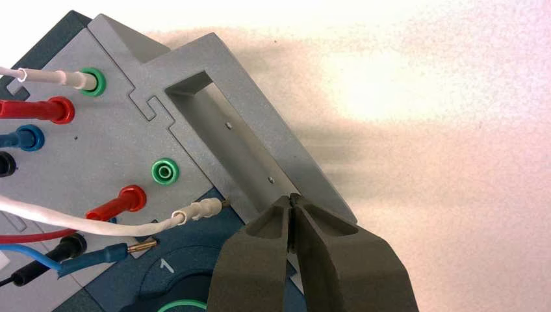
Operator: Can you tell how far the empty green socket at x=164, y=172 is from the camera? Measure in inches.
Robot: 5.5 inches
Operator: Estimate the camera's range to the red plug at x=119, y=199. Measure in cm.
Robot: 13.4 centimeters
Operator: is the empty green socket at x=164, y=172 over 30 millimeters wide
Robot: Nope
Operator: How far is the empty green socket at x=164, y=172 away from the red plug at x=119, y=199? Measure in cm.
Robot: 2.4 centimeters
